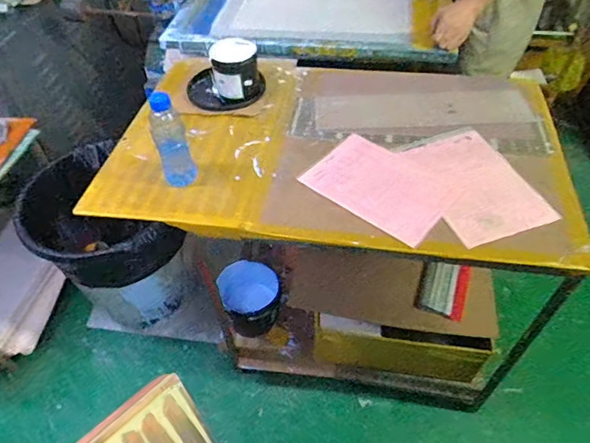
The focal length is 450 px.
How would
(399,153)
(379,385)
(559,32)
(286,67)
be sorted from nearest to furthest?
(399,153) → (286,67) → (379,385) → (559,32)

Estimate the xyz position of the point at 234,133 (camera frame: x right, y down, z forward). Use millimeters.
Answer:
(-154, -222, 1139)

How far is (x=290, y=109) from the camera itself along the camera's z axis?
3.848ft

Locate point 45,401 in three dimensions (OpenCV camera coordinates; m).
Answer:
(-0.862, 0.619, 1.540)

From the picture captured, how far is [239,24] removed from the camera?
1.713 m

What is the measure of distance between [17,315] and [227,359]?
76.4 centimetres

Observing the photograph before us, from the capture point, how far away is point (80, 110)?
1.968 meters

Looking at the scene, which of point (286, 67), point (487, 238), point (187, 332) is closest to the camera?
point (487, 238)

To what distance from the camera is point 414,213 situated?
0.954 metres

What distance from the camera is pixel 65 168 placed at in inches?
61.76

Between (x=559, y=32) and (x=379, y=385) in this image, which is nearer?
(x=379, y=385)

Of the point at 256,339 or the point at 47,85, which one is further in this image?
the point at 47,85

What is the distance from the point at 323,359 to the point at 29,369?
103.4 cm

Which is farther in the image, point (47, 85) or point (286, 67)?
point (47, 85)

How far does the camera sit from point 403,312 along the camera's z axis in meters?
1.384

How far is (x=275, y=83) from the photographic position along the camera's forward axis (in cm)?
127.8

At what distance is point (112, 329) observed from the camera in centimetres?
168.6

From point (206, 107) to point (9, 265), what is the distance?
3.385 feet

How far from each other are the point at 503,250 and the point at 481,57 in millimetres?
1022

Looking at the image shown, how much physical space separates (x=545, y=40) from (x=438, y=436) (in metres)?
1.879

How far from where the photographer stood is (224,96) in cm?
122.3

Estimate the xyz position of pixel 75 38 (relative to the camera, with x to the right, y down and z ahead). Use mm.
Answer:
(-925, -769, 1882)

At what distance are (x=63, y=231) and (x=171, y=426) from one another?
1.375 m
